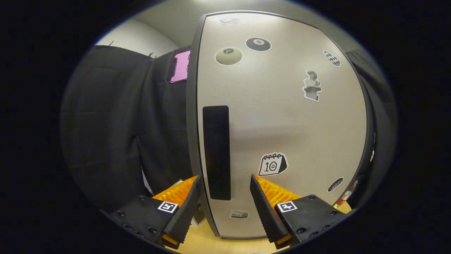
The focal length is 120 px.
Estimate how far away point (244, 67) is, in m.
0.15
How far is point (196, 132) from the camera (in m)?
0.16
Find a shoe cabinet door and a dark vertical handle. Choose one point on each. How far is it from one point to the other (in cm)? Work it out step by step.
Shoe cabinet door: pixel (282, 116), depth ≈ 15.0 cm
Dark vertical handle: pixel (216, 151), depth ≈ 16.1 cm
Offset across the image ≈ 10.9 cm
Depth offset = 16.1 − 15.0 = 1.1 cm
Distance = √(offset across the image² + depth offset²) = √(10.9² + 1.1²) = 11.0 cm
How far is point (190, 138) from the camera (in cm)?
16.8
